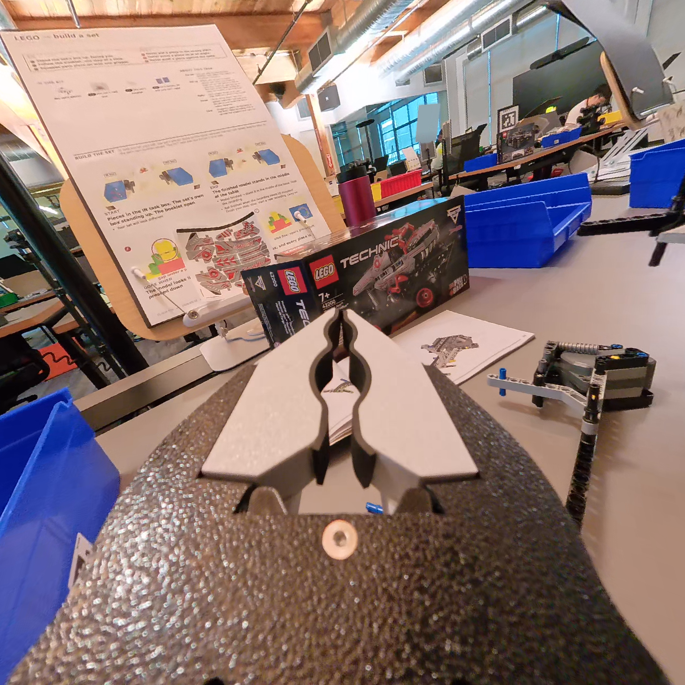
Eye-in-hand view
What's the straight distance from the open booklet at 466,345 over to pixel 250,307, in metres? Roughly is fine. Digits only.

0.3

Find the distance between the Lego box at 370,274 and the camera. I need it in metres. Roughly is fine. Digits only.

0.4

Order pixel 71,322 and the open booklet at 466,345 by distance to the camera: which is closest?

open booklet at 466,345

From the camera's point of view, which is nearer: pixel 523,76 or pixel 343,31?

pixel 343,31

